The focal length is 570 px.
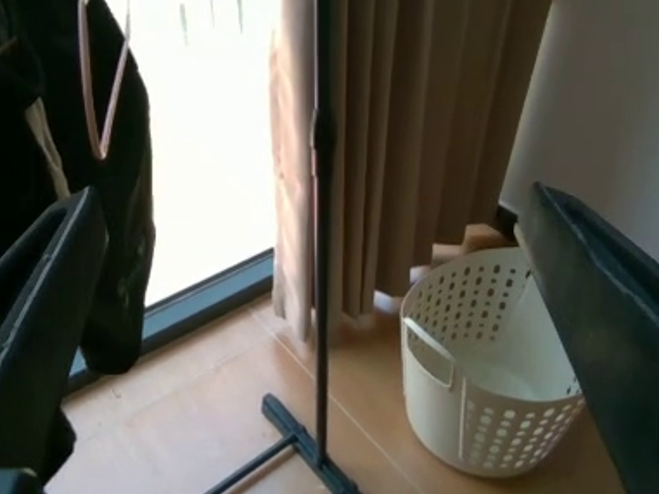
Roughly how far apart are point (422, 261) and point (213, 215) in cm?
62.2

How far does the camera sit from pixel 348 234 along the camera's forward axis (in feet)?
4.489

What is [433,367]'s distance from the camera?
1.086 metres

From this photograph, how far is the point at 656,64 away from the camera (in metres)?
1.355

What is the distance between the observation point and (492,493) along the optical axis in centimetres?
123.4

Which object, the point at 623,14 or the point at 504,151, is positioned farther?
the point at 504,151

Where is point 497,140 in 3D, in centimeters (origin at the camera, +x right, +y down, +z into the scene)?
(48.0, -30.8, 167.0)

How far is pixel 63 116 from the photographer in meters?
0.548

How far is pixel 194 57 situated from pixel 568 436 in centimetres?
119.6

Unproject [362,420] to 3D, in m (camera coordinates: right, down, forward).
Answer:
(0.074, 0.409, 1.351)

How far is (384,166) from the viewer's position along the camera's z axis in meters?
1.362

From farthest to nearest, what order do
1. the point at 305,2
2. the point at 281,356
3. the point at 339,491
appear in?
the point at 281,356, the point at 339,491, the point at 305,2

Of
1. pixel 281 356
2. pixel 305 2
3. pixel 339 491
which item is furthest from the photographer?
pixel 281 356

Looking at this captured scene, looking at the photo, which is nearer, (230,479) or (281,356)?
(230,479)

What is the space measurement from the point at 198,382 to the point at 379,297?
0.575 meters

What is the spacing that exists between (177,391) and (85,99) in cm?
97.9

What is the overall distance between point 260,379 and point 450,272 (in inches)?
21.28

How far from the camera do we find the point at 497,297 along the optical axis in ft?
4.539

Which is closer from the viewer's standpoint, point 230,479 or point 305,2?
point 305,2

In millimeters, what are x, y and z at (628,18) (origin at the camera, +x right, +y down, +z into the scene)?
(692, -535, 1358)

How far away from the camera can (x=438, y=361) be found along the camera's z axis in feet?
3.448

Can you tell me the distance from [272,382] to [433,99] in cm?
79.6

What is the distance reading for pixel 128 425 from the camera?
1311 millimetres
